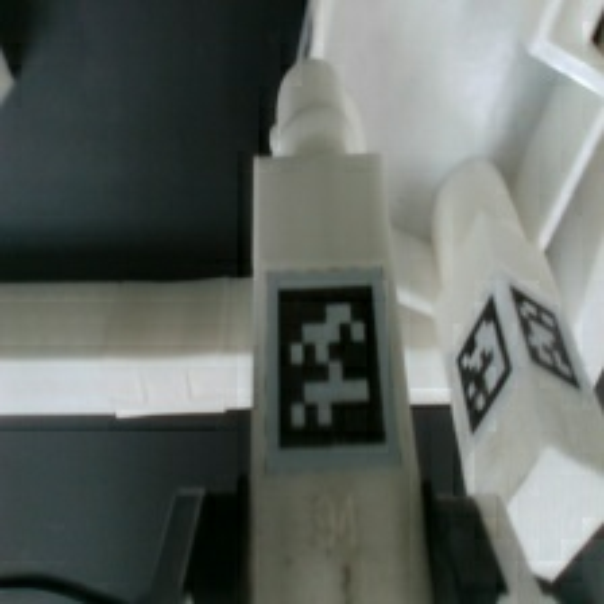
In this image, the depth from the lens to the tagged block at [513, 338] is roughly 12.7 cm.
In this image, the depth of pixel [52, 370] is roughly 18.7 cm.
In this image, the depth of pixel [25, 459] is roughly 26.1 cm.
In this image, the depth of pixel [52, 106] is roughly 17.4 cm.
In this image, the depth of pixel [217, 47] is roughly 16.4 cm.
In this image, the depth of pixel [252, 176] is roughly 18.7 cm.
